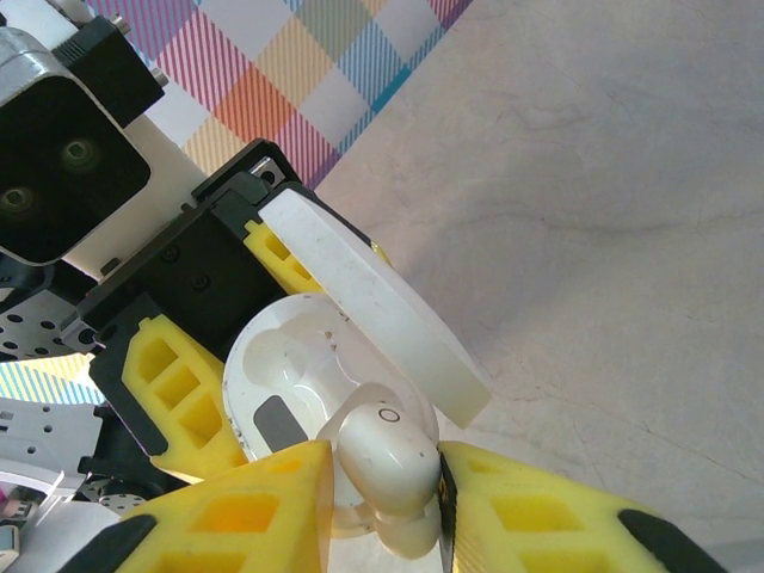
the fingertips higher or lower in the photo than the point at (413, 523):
higher
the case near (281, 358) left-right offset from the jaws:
left by 24 millimetres
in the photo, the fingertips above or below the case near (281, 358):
below
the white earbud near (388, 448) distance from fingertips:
16 millimetres
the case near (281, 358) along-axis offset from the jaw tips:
25 millimetres
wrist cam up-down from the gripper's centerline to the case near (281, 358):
up by 8 millimetres
